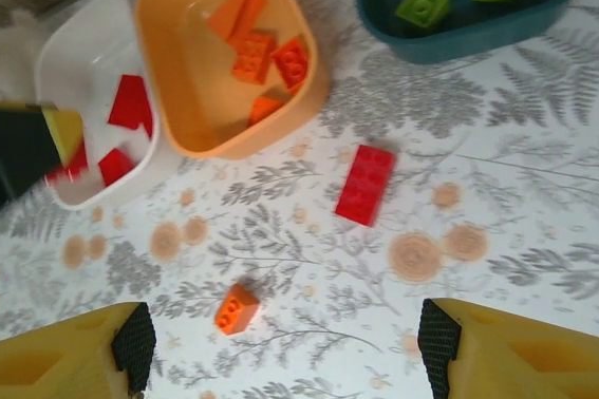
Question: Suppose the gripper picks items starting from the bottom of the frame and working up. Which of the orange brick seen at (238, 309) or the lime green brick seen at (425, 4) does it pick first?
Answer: the orange brick

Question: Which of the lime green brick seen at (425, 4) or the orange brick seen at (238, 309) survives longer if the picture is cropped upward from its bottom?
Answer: the lime green brick

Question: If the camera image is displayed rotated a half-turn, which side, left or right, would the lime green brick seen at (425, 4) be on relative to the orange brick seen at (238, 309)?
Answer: left

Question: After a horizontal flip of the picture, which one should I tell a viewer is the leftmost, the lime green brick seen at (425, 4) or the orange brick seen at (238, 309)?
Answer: the lime green brick

